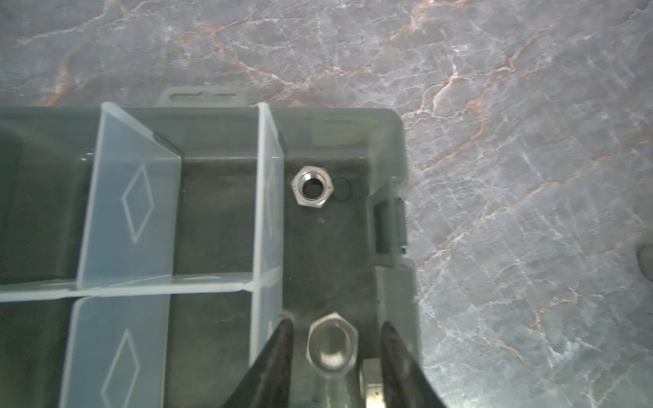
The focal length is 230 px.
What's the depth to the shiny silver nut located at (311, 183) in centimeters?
The depth is 14.7 cm.
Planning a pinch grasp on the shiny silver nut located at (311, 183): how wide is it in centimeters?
Somewhere near 2.5 cm.
